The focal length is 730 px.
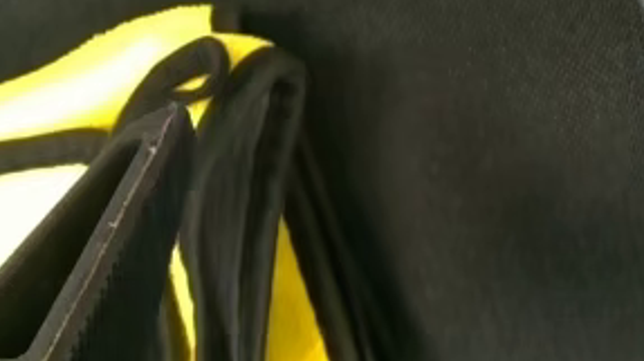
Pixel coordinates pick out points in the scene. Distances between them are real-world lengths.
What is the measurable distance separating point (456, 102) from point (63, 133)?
0.113 meters

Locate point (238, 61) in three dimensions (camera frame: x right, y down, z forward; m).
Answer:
(-0.020, -0.029, 0.179)

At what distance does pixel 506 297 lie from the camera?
9.05 inches

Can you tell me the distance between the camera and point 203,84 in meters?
0.174

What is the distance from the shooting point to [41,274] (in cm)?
9.2

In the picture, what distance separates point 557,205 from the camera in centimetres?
22.1

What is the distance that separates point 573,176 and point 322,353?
9.3 centimetres

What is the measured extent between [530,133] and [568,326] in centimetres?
6.4

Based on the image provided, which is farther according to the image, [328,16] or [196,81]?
[328,16]

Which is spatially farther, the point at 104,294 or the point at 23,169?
the point at 23,169

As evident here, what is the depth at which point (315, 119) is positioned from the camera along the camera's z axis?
232 mm

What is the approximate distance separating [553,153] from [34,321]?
0.169 meters

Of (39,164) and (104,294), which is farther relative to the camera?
(39,164)

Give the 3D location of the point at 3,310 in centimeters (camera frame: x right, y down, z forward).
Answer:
(-3.6, 1.5, 8.6)

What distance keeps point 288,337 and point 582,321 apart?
0.308 feet

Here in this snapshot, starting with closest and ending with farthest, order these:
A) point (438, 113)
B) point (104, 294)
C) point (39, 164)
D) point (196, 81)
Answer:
point (104, 294) < point (196, 81) < point (39, 164) < point (438, 113)

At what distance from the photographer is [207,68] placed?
0.175 metres

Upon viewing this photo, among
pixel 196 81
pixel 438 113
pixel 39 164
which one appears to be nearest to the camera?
pixel 196 81

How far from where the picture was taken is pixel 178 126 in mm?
117

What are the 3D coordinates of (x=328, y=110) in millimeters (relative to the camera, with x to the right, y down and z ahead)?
(3, -22, 230)

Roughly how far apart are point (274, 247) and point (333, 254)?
0.130ft

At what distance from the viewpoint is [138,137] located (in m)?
0.113

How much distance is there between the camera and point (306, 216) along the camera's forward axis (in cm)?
21.1
